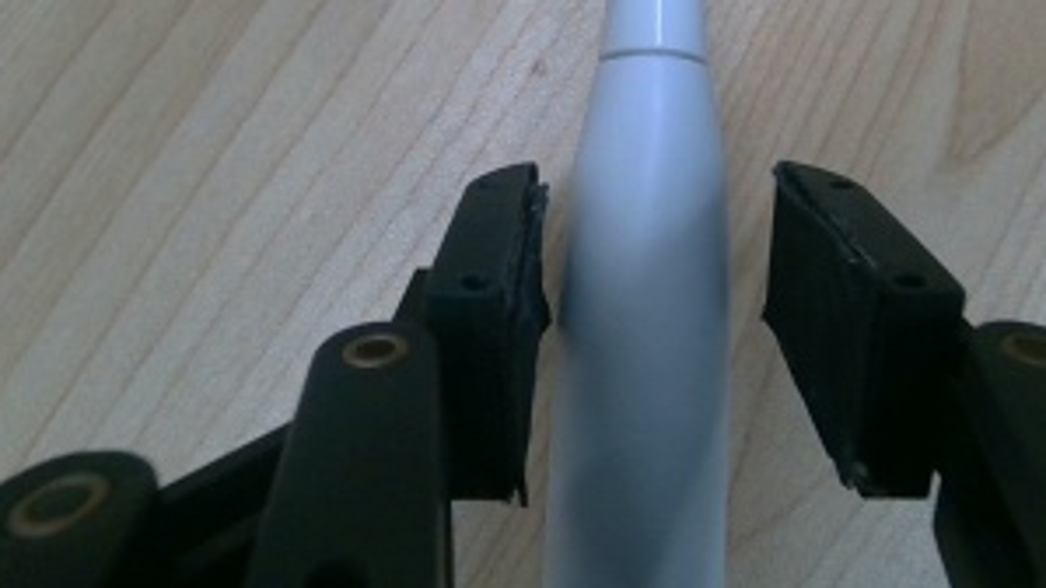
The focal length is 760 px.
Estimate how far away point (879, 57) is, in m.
0.124
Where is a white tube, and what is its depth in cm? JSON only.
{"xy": [634, 505], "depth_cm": 8.6}
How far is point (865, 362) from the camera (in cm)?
7.2
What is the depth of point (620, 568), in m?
0.086
